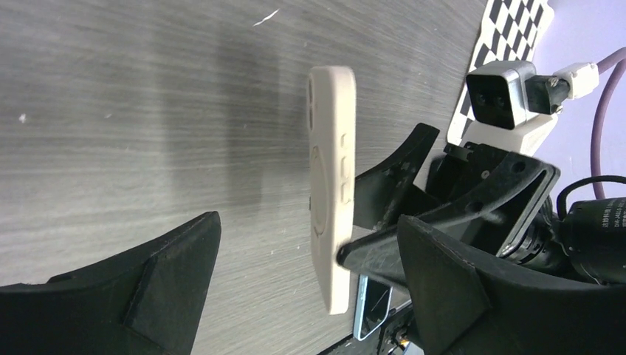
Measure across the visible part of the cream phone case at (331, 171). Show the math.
Physical size ≈ 14.2 cm
Opposite edges: (331, 66), (331, 313)
Apparent size = 313 - 66 = 247 px
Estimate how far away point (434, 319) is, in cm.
10.3
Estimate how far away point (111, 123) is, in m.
0.185
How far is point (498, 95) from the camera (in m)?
0.215
